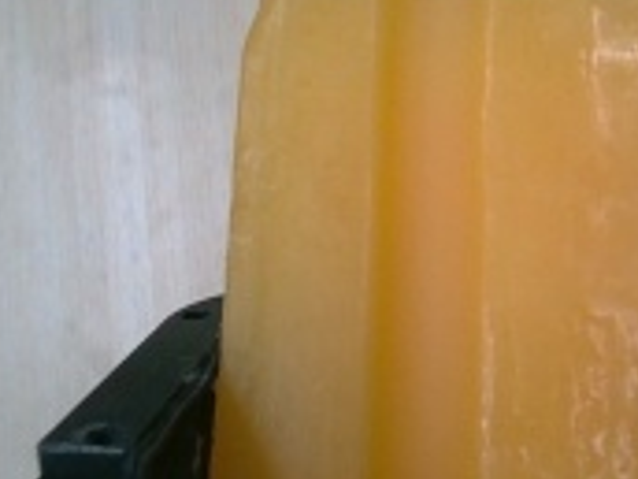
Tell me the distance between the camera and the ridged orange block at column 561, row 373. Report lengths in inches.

roughly 2.8 inches

